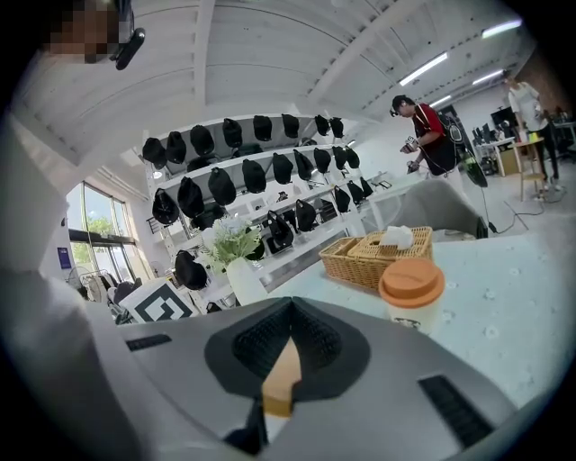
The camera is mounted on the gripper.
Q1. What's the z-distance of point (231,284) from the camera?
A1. Approximately 29.9 cm

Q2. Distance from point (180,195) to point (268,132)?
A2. Approximately 81.4 cm

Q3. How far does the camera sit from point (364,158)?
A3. Approximately 417.9 cm

